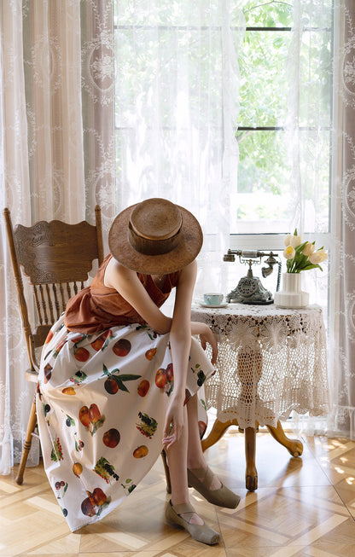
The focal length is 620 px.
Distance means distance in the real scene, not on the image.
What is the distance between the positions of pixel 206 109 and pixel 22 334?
1.31m

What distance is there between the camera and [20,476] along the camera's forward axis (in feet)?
8.24

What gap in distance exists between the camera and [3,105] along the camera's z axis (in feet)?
8.69

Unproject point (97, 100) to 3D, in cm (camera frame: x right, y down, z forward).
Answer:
(-36, -81, 280)

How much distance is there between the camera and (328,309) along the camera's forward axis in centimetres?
302

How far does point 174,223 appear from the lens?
6.42ft

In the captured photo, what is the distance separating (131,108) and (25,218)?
70cm

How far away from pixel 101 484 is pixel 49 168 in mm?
1403

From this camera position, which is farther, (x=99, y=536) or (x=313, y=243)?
(x=313, y=243)

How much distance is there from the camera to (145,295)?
6.67 feet

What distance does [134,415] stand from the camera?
2004mm

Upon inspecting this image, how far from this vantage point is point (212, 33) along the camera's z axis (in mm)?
2775

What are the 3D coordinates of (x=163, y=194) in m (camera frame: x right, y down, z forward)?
(-0.06, -0.39, 2.85)

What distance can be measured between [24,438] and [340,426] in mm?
1513

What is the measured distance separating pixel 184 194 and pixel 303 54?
852 mm

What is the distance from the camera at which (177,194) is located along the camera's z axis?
2.85 meters

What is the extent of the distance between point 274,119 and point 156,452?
68.4 inches

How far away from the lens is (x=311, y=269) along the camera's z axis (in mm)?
2684

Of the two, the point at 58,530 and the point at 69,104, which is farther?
the point at 69,104

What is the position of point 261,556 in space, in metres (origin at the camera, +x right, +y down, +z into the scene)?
(0.26, 0.86, 1.91)

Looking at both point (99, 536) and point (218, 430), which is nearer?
point (99, 536)
